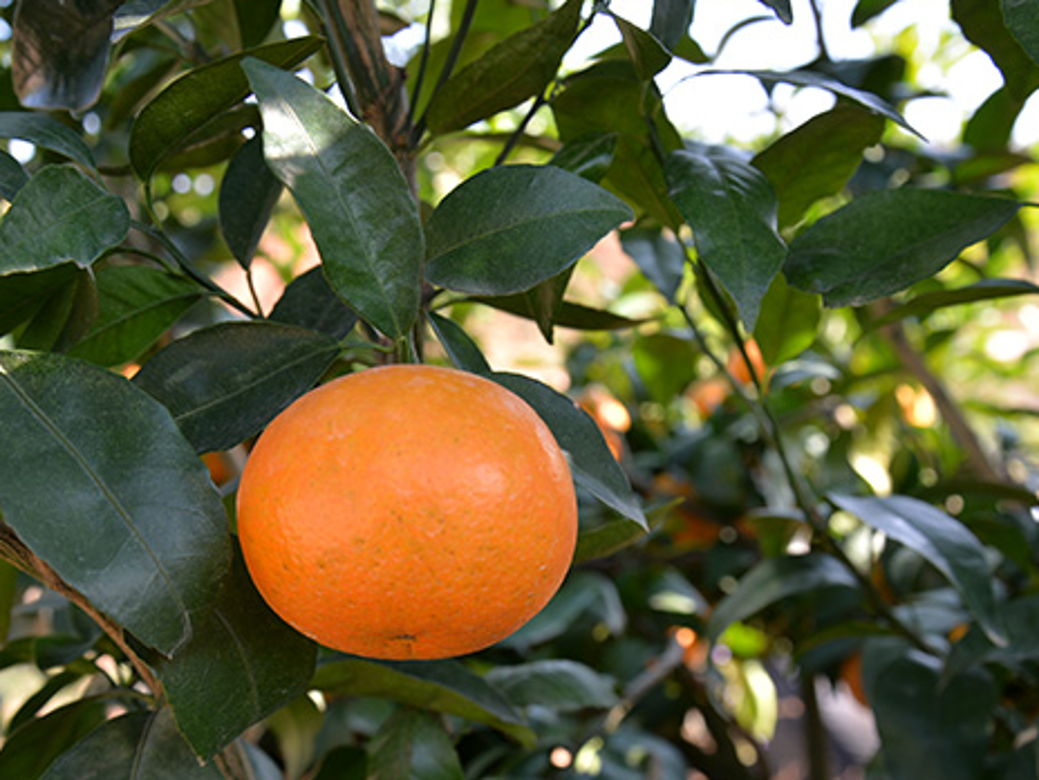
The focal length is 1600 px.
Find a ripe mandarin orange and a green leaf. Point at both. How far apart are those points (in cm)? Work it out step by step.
Ripe mandarin orange: at (408, 514), depth ≈ 31.2 cm
Green leaf: at (101, 489), depth ≈ 30.9 cm
Offset in the image plane ≈ 5.9 cm
Depth offset = 31.2 − 30.9 = 0.3 cm
Straight-line distance = √(offset in the image plane² + depth offset²) = √(5.9² + 0.3²) = 5.9 cm
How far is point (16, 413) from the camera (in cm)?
31.3
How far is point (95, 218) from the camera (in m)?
0.33
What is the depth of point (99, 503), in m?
0.31
